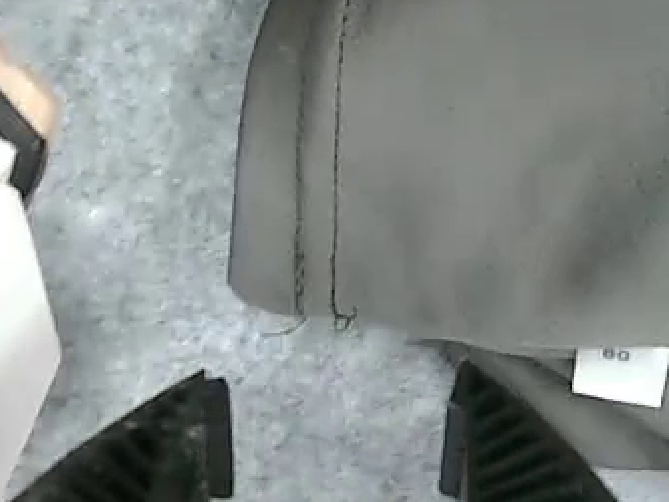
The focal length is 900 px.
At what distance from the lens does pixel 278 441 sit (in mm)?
216

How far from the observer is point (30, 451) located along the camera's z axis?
0.696 ft

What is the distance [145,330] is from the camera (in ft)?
0.656

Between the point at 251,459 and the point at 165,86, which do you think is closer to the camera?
the point at 165,86

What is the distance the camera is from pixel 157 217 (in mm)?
188

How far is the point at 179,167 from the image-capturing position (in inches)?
7.25

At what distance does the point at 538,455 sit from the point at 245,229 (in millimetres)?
95

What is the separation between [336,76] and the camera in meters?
0.176

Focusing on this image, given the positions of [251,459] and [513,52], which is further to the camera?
[251,459]

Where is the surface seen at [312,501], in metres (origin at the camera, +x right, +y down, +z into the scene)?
(-0.005, 0.063, 0.225)

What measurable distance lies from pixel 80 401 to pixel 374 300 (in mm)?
73

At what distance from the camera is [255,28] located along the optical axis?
17.3cm

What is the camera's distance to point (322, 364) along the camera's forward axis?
0.680 ft

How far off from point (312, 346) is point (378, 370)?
1.7cm

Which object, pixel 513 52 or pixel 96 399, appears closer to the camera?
pixel 513 52

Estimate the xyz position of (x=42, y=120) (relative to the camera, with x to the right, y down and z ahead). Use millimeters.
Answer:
(-58, -26, 177)
